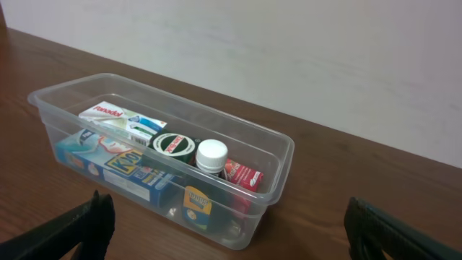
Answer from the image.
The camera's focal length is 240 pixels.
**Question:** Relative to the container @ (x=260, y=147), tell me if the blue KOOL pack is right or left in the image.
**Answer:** left

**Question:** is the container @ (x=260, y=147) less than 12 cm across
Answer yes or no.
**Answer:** no

